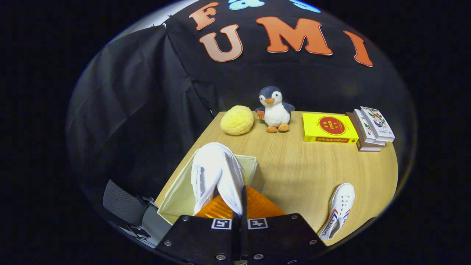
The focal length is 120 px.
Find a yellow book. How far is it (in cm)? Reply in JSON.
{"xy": [329, 128], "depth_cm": 40.5}
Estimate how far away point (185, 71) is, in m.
0.775
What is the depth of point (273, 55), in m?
0.500
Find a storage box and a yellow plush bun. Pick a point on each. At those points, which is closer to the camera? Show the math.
Storage box: pixel (179, 201), depth: about 25.4 cm
Yellow plush bun: pixel (237, 119), depth: about 51.8 cm
Compare the depths: 25.4 < 51.8
Answer: storage box
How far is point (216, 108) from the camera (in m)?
1.000
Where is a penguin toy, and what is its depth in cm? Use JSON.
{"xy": [277, 109], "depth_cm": 47.6}
